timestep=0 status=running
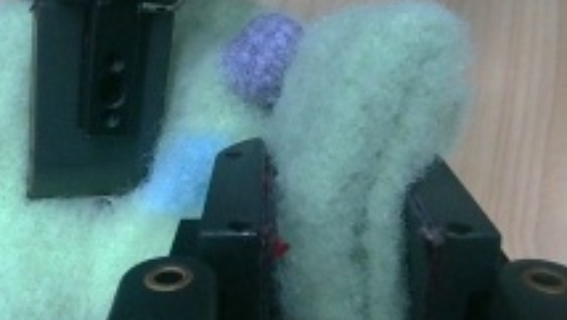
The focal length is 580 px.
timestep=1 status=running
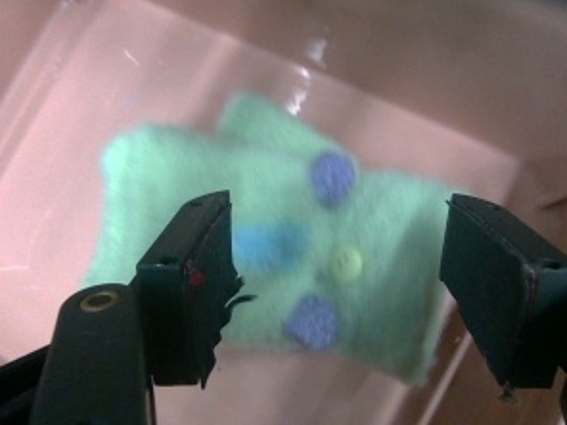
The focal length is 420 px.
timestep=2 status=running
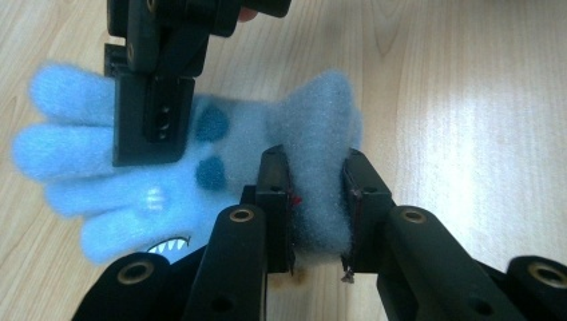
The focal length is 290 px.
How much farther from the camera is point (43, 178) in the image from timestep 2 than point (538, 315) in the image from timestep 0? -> 40 millimetres
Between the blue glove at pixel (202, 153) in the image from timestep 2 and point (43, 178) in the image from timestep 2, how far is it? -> ~59 millimetres
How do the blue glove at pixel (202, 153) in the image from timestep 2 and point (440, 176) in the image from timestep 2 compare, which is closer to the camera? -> The blue glove at pixel (202, 153) in the image from timestep 2
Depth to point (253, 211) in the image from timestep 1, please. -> ~109 millimetres
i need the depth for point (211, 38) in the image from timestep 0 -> ~115 millimetres
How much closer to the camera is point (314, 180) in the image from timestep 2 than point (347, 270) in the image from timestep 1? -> 21 millimetres
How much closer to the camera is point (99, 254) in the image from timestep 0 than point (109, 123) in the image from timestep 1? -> 89 millimetres
